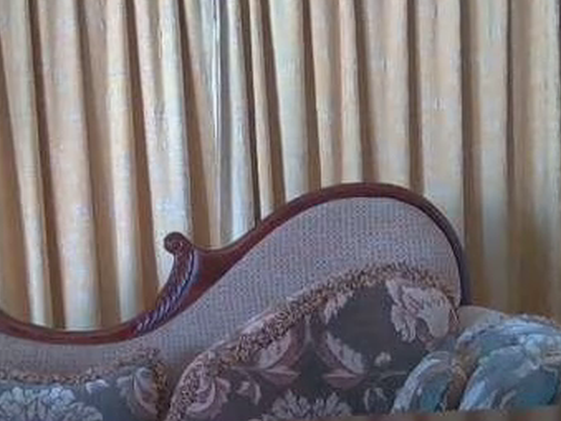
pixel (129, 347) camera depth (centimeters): 173.2
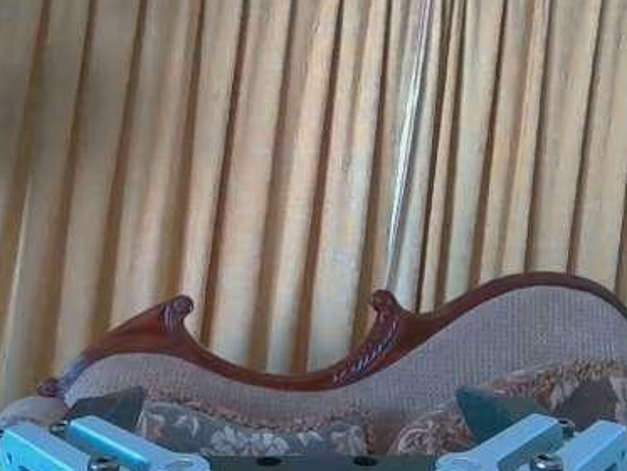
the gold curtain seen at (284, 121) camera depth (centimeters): 236.6
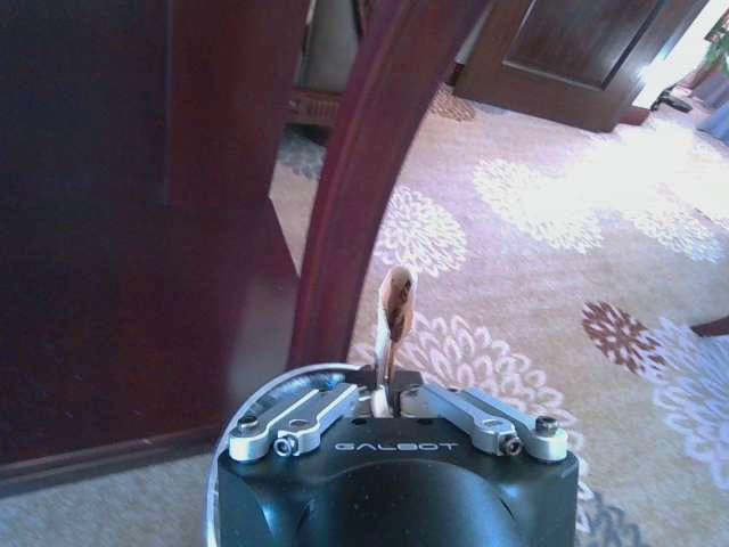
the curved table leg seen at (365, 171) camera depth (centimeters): 41.7
